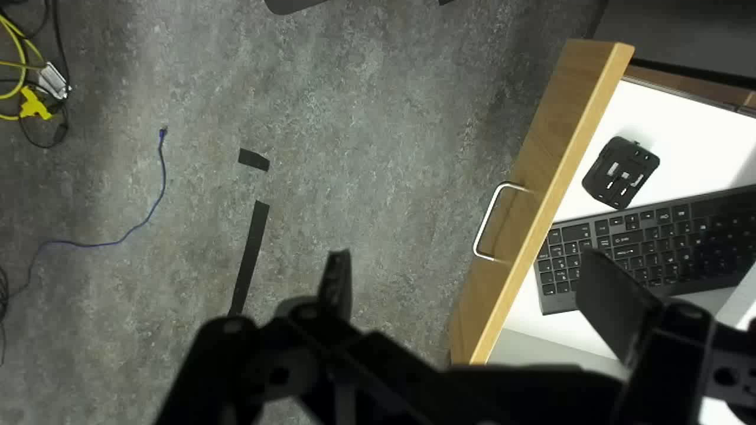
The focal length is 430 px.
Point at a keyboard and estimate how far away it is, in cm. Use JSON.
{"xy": [668, 248], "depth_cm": 55.9}
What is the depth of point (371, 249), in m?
1.456
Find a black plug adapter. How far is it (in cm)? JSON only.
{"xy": [622, 172], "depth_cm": 51.0}
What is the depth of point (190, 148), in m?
1.380
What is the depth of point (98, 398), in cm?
188.3
